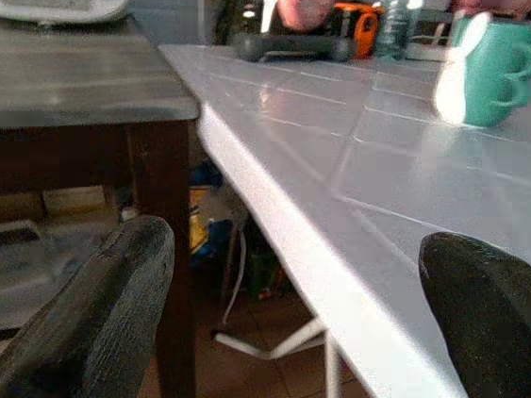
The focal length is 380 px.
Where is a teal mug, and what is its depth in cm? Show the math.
Location: (495, 57)
Edges: (480, 126), (506, 21)
Apparent span = √((506 − 480)² + (126 − 21)²) = 108 px
True span ≈ 9.0 cm
Distance = focal length × true span / apparent span = 380 × 9.0 / 108 = 31.7 cm
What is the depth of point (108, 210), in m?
0.920
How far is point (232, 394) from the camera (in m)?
0.857
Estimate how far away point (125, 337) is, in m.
0.070
